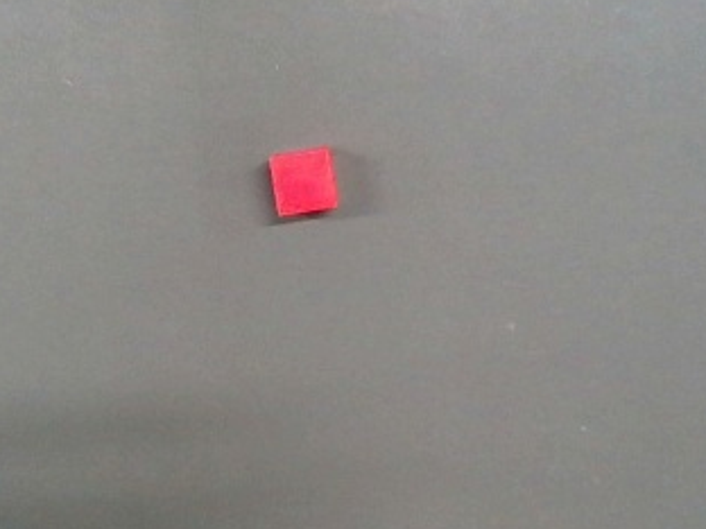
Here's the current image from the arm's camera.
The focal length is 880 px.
how wide would u say the red cube at (304, 177) is
a. 76 mm
b. 163 mm
c. 351 mm
d. 35 mm
=> d. 35 mm
